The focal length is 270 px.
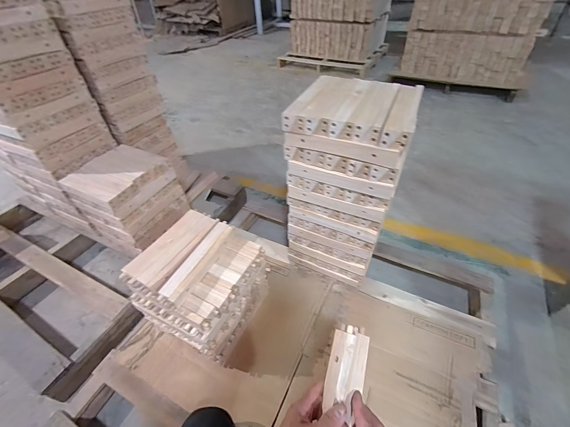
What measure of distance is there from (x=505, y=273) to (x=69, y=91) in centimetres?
169.8

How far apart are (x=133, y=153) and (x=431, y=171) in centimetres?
154.4

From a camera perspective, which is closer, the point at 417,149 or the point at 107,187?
the point at 107,187

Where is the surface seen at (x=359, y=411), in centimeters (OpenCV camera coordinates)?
(11.2, 29.6, 41.0)

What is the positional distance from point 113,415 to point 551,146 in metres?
2.62

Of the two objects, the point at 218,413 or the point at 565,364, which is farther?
the point at 565,364

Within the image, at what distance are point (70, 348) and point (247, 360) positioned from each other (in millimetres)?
629

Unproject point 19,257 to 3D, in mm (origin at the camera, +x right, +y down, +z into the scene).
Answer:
(-1071, 178, 1108)

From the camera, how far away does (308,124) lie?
1.916 feet

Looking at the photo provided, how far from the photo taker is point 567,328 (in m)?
0.89

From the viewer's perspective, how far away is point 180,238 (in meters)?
0.76

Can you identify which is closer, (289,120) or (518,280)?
(289,120)

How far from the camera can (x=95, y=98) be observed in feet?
3.31

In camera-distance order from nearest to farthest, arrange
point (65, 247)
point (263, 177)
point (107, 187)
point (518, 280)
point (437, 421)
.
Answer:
point (437, 421)
point (107, 187)
point (518, 280)
point (65, 247)
point (263, 177)

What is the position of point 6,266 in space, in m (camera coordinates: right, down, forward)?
(-1.249, 0.239, 1.231)

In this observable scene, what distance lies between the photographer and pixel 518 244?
46.93 inches

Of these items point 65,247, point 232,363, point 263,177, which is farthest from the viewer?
point 263,177

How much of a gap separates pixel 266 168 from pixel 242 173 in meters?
0.18

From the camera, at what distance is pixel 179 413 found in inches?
27.76

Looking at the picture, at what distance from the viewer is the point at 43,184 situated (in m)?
1.08

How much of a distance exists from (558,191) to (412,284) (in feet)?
3.35

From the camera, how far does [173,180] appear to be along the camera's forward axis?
102.6 cm

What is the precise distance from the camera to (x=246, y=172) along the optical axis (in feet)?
5.67
